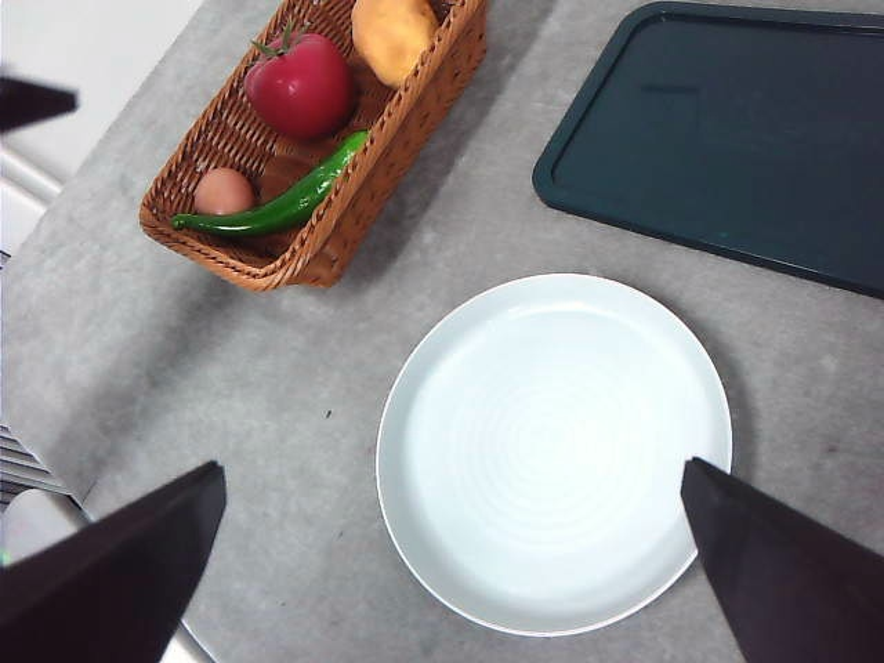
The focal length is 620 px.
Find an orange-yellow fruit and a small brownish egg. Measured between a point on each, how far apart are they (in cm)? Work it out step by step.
Orange-yellow fruit: pixel (394, 33), depth ≈ 43.5 cm
Small brownish egg: pixel (223, 191), depth ≈ 47.7 cm
Gap across the image ≈ 16.8 cm
Depth gap = 47.7 − 43.5 = 4.2 cm
Total distance = √(gap across the image² + depth gap²) = √(16.8² + 4.2²) = 17.3 cm
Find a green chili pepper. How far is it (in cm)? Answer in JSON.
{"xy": [283, 206], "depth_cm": 45.3}
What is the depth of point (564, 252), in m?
0.377
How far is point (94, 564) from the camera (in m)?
0.085
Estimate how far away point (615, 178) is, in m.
0.378
